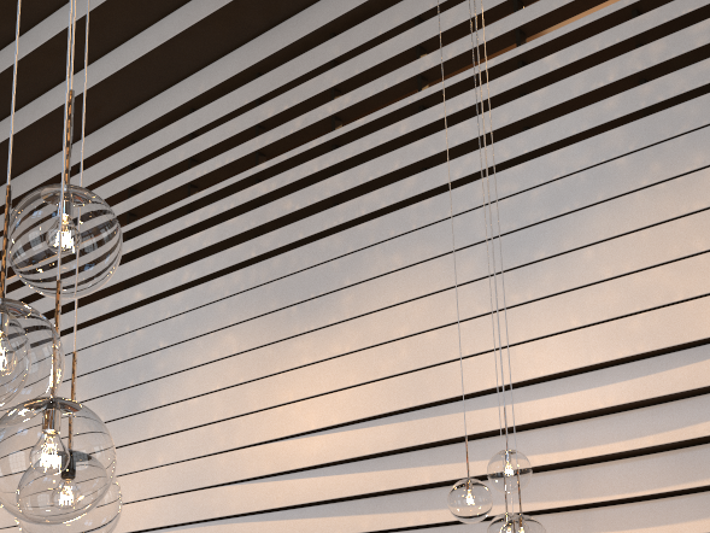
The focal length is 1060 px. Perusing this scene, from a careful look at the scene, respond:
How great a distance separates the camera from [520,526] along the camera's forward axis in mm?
3656

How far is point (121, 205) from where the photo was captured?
7138 mm

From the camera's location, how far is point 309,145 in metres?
6.05

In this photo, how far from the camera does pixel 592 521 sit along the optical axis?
15.1 feet

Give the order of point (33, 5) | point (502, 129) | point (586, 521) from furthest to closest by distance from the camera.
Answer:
point (33, 5) > point (502, 129) > point (586, 521)

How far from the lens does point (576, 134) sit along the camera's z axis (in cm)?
491

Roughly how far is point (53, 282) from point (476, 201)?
3773mm

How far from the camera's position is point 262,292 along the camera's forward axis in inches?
233

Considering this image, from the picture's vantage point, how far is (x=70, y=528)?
62.3 inches

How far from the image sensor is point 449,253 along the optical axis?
5.19 meters

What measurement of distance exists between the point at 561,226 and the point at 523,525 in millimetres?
1606

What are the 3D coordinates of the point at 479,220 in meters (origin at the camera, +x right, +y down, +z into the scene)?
(0.59, -0.21, 5.10)

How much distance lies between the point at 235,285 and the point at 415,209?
126 centimetres

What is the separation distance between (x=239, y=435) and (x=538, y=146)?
2194 mm

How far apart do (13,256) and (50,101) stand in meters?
6.11

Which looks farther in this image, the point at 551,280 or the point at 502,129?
the point at 502,129

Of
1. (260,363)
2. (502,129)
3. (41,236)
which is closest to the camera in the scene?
(41,236)

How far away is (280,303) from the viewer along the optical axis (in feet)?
19.0

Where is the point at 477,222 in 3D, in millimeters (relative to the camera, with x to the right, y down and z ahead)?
(581, -203, 5100)

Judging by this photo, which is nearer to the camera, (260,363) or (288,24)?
(260,363)

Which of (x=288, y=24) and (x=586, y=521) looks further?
(x=288, y=24)

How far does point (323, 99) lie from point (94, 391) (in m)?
2.30

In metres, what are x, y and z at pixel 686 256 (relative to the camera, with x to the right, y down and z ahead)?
(1.35, -0.04, 4.38)
